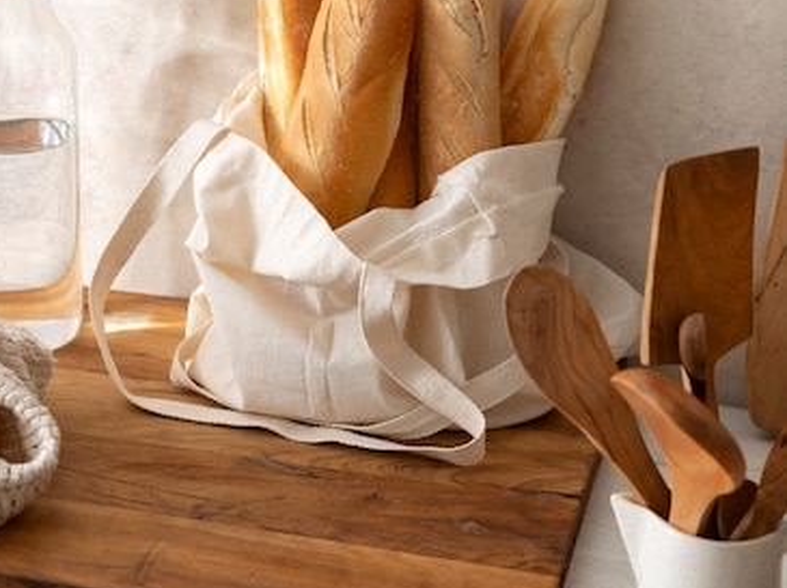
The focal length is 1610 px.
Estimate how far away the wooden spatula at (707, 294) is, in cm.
80.9
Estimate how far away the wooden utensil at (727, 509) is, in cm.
73.5
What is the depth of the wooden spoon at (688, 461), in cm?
69.1
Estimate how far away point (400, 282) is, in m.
1.031
